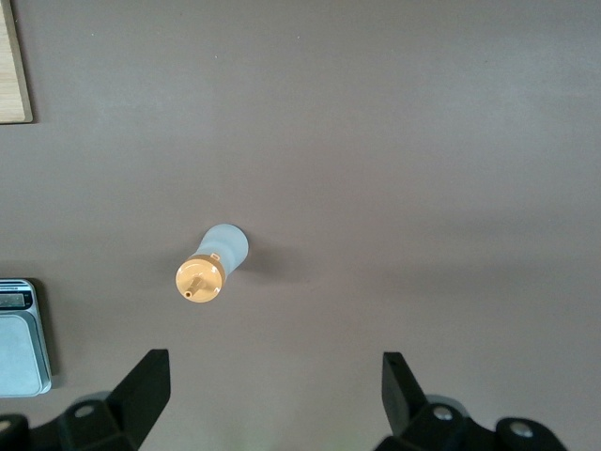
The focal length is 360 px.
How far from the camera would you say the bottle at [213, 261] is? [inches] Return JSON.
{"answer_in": 16.6}
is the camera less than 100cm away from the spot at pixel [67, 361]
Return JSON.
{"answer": true}
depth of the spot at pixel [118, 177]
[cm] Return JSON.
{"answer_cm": 55.1}
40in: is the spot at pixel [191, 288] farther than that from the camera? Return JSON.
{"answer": false}
